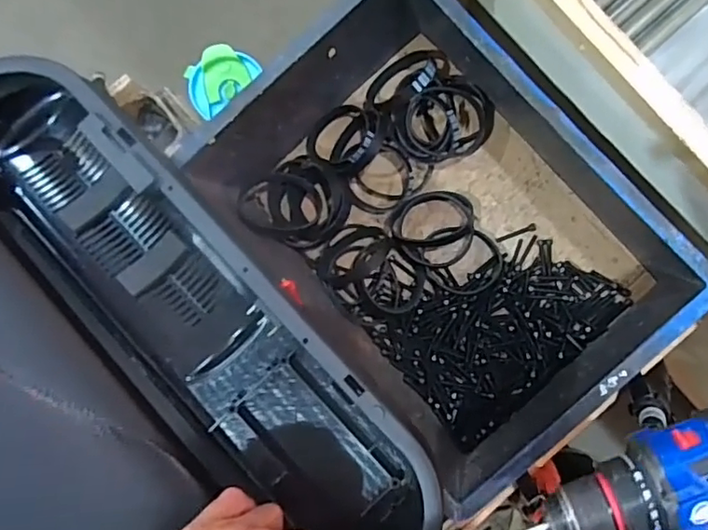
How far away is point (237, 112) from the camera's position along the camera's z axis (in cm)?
62.2

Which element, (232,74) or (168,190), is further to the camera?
(232,74)

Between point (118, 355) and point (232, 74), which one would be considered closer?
point (118, 355)

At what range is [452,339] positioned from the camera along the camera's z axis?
70.2cm

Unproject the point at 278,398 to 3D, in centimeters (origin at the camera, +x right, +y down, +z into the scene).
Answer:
(-5.2, 9.8, 44.6)

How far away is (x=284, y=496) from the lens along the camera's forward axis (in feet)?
1.440

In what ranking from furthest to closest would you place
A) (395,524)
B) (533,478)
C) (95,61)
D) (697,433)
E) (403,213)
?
(95,61)
(403,213)
(533,478)
(395,524)
(697,433)

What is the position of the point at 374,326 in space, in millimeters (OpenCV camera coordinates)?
(30, 77, 740)

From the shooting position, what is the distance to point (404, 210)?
0.707m

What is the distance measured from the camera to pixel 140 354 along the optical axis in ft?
1.527

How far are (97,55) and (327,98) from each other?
1.089 metres

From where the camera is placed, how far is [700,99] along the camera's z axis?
0.870 meters

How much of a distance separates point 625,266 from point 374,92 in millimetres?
380

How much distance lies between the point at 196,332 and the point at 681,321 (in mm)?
424

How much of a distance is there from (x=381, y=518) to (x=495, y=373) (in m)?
0.310

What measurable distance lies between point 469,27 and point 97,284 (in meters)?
0.404

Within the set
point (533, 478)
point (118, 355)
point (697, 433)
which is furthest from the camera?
point (533, 478)

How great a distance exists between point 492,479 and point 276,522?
23.1 centimetres

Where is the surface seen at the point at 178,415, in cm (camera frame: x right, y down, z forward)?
(-12.3, 10.9, 45.2)

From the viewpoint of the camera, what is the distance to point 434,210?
72.4 centimetres

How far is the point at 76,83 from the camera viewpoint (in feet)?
1.498

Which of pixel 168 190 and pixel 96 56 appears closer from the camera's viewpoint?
pixel 168 190

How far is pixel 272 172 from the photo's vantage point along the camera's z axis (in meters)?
0.745
